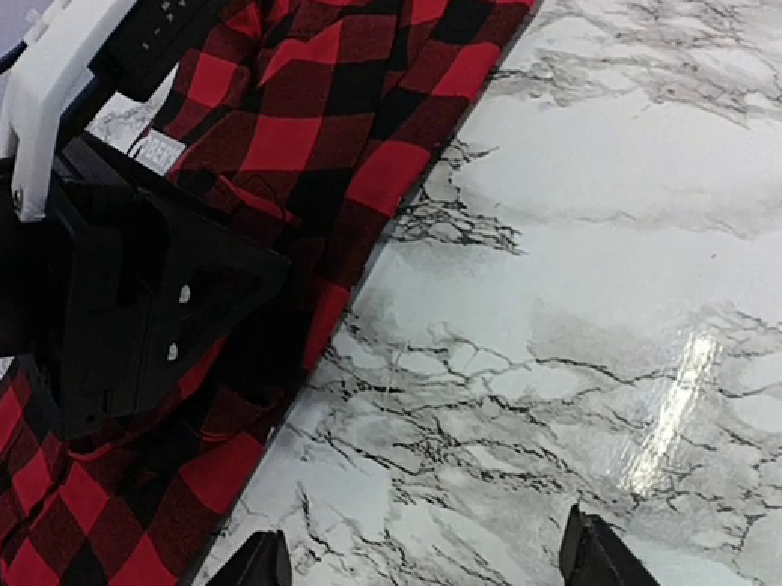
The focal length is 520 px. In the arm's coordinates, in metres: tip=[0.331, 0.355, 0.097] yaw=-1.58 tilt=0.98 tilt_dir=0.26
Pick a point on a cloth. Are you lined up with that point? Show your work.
Cloth: at (332, 80)
Where the gripper would land if it went straight down: (504, 546)
Offset right in the image ≈ -0.071 m
Offset up in the image ≈ 0.239 m
Image right, in the arm's axes = (cos(yaw), sin(yaw)) = (cos(-1.58), sin(-1.58)) = (-0.009, -1.000)
Image up, in the arm's axes = (-sin(yaw), cos(yaw)) = (1.000, -0.009)
Move = offset right · image right + offset up · image up = -0.071 · (-0.009, -1.000) + 0.239 · (1.000, -0.009) = (0.240, 0.069) m
Target = tip + move = (0.331, 0.355) + (0.240, 0.069) = (0.571, 0.424) m
Length of the move = √(0.240² + 0.069²) = 0.250 m
Lined up (within 0.02 m)? 0.250 ≥ 0.02, so no
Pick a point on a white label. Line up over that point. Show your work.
White label: at (160, 151)
Where the gripper would land if it went straight down: (504, 546)
Offset right in the image ≈ -0.216 m
Offset up in the image ≈ 0.248 m
Image right, in the arm's axes = (cos(yaw), sin(yaw)) = (cos(-1.58), sin(-1.58)) = (-0.009, -1.000)
Image up, in the arm's axes = (-sin(yaw), cos(yaw)) = (1.000, -0.009)
Move = offset right · image right + offset up · image up = -0.216 · (-0.009, -1.000) + 0.248 · (1.000, -0.009) = (0.250, 0.214) m
Target = tip + move = (0.331, 0.355) + (0.250, 0.214) = (0.581, 0.569) m
Length of the move = √(0.250² + 0.214²) = 0.329 m
Lined up before moving (within 0.02 m)? 0.329 ≥ 0.02, so no
